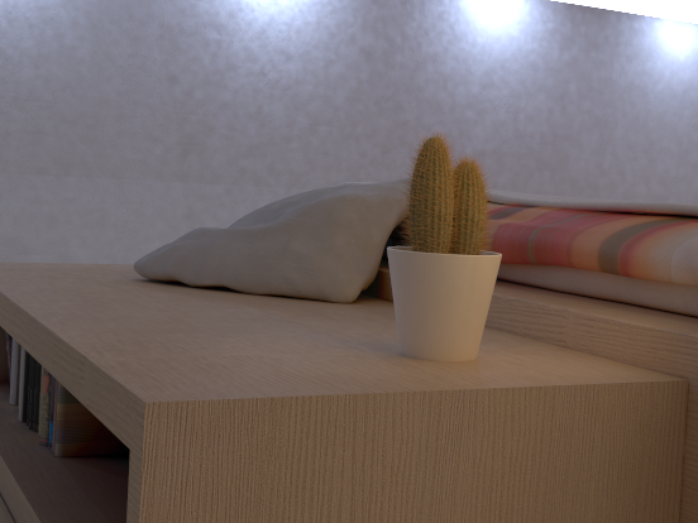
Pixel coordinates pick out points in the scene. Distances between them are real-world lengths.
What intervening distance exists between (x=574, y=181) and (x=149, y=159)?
70.3 inches

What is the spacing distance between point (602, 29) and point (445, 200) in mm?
3528

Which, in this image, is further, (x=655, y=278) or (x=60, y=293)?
(x=60, y=293)

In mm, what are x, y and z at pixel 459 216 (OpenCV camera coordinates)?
(137, -56, 1383)

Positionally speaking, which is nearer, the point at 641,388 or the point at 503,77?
the point at 641,388

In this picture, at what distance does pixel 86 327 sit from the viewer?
150 cm

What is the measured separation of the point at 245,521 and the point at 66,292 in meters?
0.92

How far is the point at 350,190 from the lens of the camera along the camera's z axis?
212 cm

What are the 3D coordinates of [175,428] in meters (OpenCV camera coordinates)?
(-0.16, 0.15, 1.05)

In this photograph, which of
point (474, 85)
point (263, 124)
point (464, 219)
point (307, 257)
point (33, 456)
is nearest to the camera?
point (464, 219)

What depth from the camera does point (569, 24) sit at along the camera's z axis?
15.0 ft

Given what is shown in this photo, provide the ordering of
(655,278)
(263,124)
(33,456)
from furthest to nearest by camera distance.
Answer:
(263,124), (33,456), (655,278)

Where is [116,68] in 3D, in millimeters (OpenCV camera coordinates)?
(-777, -650, 3823)

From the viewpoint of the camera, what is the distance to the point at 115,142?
151 inches

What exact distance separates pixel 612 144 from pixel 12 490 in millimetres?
3513

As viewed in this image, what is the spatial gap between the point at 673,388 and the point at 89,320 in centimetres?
79

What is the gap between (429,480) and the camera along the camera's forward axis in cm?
116

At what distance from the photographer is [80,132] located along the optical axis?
3.79m

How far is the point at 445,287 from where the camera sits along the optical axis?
4.38 feet

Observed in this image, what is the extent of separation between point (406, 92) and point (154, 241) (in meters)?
1.11

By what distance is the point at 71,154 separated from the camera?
149 inches

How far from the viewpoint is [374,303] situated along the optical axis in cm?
197

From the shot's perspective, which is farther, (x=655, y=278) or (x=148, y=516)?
(x=655, y=278)
